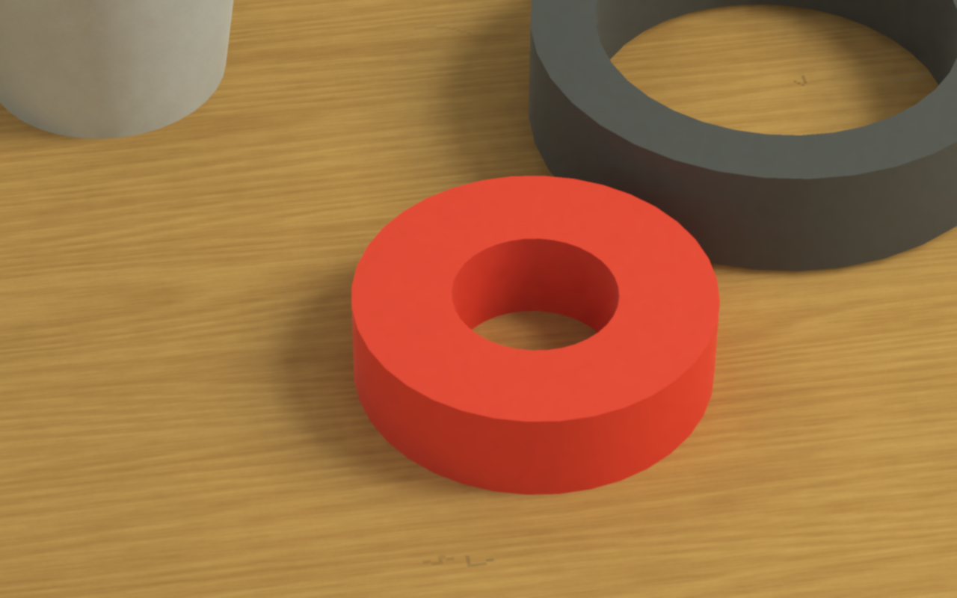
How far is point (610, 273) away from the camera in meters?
0.603

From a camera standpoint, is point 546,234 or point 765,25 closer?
point 546,234

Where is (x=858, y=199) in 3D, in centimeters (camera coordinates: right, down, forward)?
(7.5, -2.0, 61.9)

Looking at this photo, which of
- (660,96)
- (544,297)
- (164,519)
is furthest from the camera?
(660,96)

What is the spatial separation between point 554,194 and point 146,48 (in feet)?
0.303

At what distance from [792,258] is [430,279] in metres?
0.077

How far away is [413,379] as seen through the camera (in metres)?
0.580

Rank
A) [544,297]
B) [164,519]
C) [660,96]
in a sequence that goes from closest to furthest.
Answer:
1. [164,519]
2. [544,297]
3. [660,96]

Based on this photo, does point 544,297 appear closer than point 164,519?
No

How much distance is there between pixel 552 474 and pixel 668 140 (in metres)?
0.080

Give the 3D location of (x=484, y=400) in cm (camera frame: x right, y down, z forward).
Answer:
(0.1, 1.9, 57.5)

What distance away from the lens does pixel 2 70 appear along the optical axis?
657mm

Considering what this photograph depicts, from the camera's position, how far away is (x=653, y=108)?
0.630m

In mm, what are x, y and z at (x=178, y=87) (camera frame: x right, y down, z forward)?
(-63, -45, 659)

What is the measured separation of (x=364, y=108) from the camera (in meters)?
0.670

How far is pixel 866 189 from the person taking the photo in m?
0.618

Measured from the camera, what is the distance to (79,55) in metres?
0.643

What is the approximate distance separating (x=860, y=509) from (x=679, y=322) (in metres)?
0.049

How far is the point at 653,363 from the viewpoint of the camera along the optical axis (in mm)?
583

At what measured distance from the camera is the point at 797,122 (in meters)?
0.667

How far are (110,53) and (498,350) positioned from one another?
114 millimetres

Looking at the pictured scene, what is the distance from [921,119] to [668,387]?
0.292 ft

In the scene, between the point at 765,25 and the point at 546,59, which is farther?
the point at 765,25
